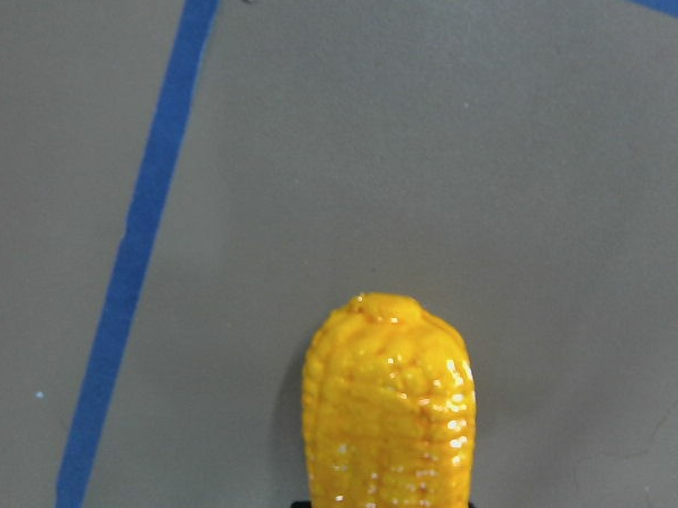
How far does point (567, 434) lie from the point of view of this shot? Use a full sentence. Looking through the camera, point (567, 434) is about 16.7 cm away.
I want to know how far point (618, 5) is from the camera. Use a full sentence. The range from the camera to point (618, 5) is 14.6 cm.
What's the as-the-crow-flies distance from point (525, 65) to point (42, 214)? Use a full sentence. The 3D distance between point (525, 65) and point (42, 214) comes to 15.0 cm.
i need the depth for point (418, 110)
Use a full sentence. In this image, the depth of point (418, 110) is roughly 15.1 cm.
is point (648, 132) closer than 30 cm to the camera
True or false? true
Depth reading at point (42, 214)? Use a full sentence. Measured from the camera, point (42, 214) is 15.6 cm away.
Is the gap between the camera and point (656, 155) smaller than 38 cm? True or false? true
Camera distance of point (525, 65)? Use a full sentence. Relative to the camera, point (525, 65) sits at a depth of 14.9 cm.
